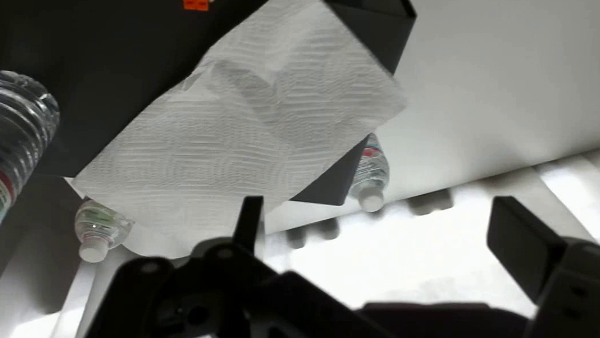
Pixel (3, 162) has a depth from the camera of 261 mm.
The scene depth at pixel (312, 77) is 338 mm.
Of pixel (151, 84) and pixel (223, 249), the one sitting further away is pixel (151, 84).
